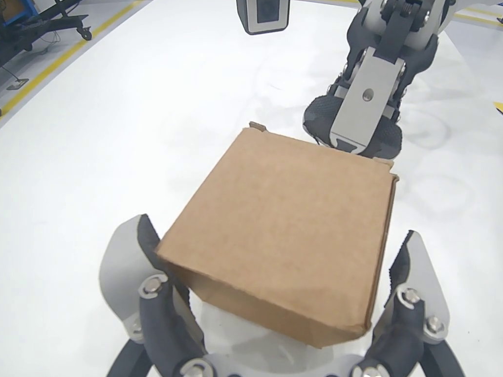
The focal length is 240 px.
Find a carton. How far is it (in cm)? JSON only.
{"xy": [282, 232], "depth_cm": 9.4}
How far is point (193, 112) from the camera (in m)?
0.257
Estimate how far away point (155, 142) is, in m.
0.229
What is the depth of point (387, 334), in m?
0.072
